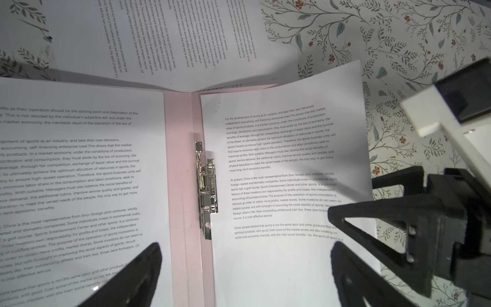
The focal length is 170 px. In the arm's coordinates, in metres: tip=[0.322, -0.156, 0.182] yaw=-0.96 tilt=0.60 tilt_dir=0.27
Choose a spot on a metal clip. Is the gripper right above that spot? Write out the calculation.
Metal clip: at (205, 172)
Where the gripper would land: (218, 202)
Gap right in the picture ≈ -0.019 m
Gap up in the picture ≈ 0.041 m
Picture right, in the arm's axes = (cos(yaw), sin(yaw)) = (cos(-0.96), sin(-0.96)) = (0.574, -0.819)
Picture up, in the arm's axes = (-sin(yaw), cos(yaw)) = (0.819, 0.574)
Move = gap right × picture right + gap up × picture up = -0.019 × (0.574, -0.819) + 0.041 × (0.819, 0.574) = (0.023, 0.039) m
New position = tip + move = (0.322, -0.156) + (0.023, 0.039) = (0.345, -0.117) m
Length of the move = √(0.023² + 0.039²) = 0.045 m
Lined up (within 0.02 m)? 0.045 ≥ 0.02, so no
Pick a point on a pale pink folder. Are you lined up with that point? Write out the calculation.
Pale pink folder: at (193, 284)
Where the gripper would land: (218, 202)
Gap right in the picture ≈ -0.033 m
Gap up in the picture ≈ -0.104 m
Picture right, in the arm's axes = (cos(yaw), sin(yaw)) = (cos(-0.96), sin(-0.96)) = (0.574, -0.819)
Picture up, in the arm's axes = (-sin(yaw), cos(yaw)) = (0.819, 0.574)
Move = gap right × picture right + gap up × picture up = -0.033 × (0.574, -0.819) + (-0.104) × (0.819, 0.574) = (-0.104, -0.033) m
New position = tip + move = (0.322, -0.156) + (-0.104, -0.033) = (0.218, -0.189) m
Length of the move = √((-0.104)² + (-0.033)²) = 0.109 m
Lined up (within 0.02 m)? 0.109 ≥ 0.02, so no
